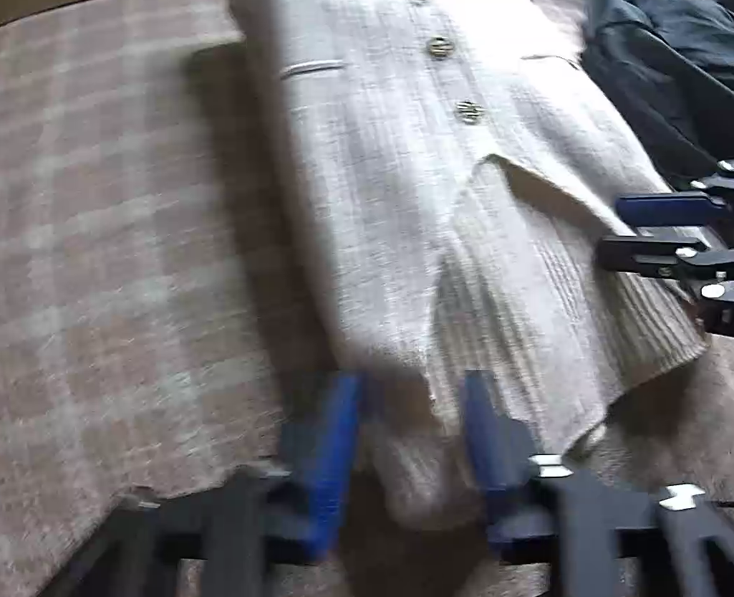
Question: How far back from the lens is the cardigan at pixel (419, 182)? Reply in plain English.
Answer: 147 mm or so.

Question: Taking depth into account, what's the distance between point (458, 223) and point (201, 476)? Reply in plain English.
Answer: I get 123 mm.

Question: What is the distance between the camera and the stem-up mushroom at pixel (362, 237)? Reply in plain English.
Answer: I can't see the stem-up mushroom here.

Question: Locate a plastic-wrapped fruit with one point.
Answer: I can't spot any plastic-wrapped fruit.

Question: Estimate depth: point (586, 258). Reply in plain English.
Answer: Maybe 163 mm.

